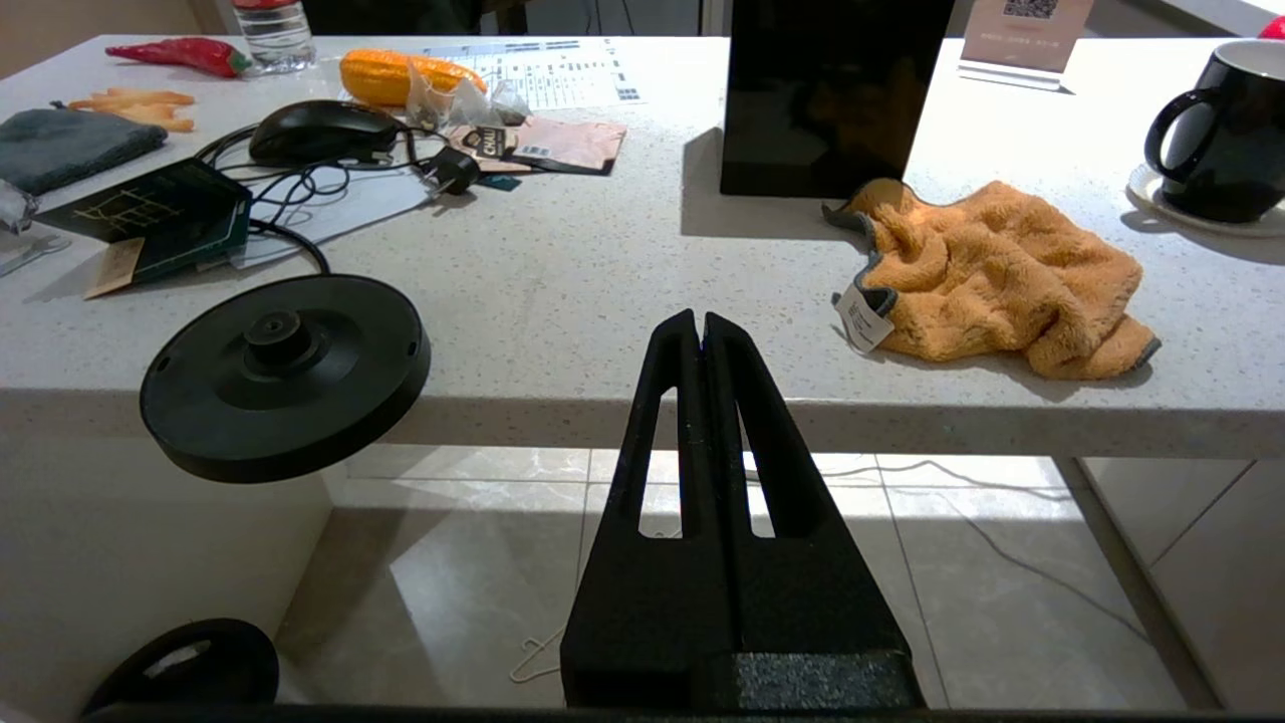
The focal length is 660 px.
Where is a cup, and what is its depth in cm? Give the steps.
Position in the image: (1220, 167)
Edge pixels: (1214, 49), (1214, 220)
Size in the image = 220 - 49 = 171 px
True size ≈ 11.1 cm
Distance = focal length * true size / size in the image = 660 * 11.1 / 171 = 42.8 cm
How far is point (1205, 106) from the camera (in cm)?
42.9
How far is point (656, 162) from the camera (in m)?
0.55
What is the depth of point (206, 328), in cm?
36.1
